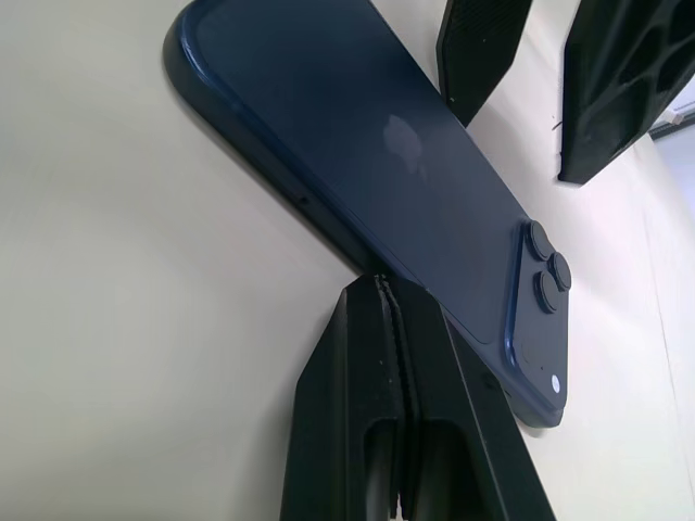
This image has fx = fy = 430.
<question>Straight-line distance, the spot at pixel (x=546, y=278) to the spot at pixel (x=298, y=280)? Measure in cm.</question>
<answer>9.8</answer>
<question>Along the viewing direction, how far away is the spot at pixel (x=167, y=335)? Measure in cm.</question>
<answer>6.9</answer>
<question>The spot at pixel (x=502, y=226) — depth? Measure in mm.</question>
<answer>142</answer>
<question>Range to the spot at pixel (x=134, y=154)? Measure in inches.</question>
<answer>2.9</answer>
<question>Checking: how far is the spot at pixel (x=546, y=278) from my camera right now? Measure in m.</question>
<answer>0.145</answer>
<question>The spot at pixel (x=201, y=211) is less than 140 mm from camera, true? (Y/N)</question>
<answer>Y</answer>
